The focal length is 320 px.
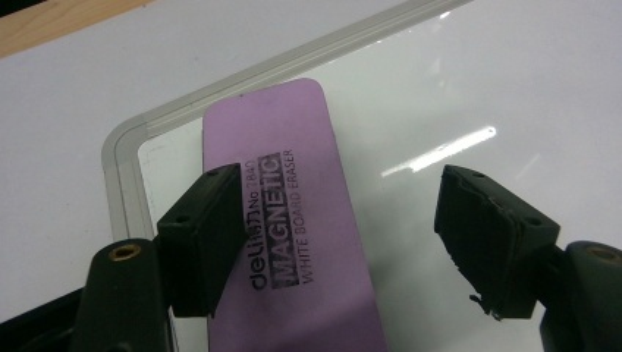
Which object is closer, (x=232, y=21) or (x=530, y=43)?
(x=530, y=43)

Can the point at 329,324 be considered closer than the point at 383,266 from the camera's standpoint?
Yes

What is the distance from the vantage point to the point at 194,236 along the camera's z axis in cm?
6.6

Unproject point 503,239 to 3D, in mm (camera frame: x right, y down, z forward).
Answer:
(42, 14, 69)

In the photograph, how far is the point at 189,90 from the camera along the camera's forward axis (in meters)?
0.186

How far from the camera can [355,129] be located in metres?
0.149

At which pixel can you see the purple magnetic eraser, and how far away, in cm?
(294, 236), 8.9 cm

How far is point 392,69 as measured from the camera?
0.161 meters

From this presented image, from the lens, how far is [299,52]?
0.569 feet

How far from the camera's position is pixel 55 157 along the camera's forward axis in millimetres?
179

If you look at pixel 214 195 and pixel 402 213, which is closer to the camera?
pixel 214 195

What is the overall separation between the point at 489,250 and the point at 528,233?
0.038ft

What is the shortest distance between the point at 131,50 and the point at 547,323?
0.818 feet

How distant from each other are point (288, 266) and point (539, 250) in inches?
2.27

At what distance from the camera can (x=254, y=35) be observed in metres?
0.199

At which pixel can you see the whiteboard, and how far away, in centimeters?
[471,88], 15.0 centimeters

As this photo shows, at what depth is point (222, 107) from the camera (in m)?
0.123

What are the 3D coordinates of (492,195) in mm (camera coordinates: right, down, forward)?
(43, 5, 75)

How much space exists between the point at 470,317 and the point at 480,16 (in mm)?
151
